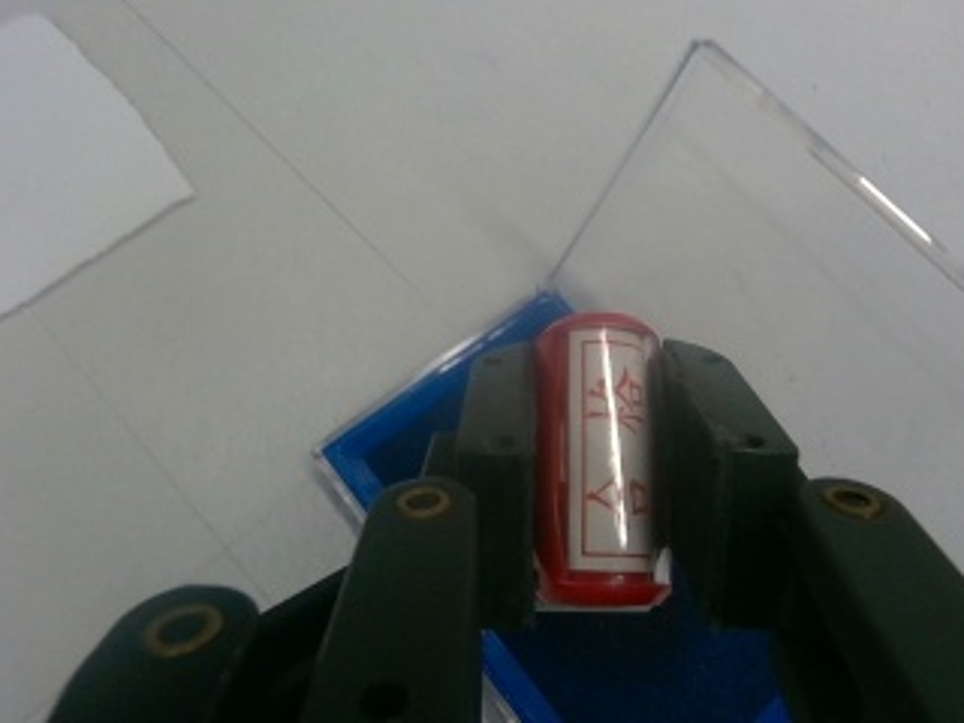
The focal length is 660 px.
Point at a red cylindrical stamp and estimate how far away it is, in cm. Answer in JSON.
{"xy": [594, 350], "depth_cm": 9.3}
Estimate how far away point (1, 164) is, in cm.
21.7
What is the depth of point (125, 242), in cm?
21.1
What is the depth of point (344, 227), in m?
0.222
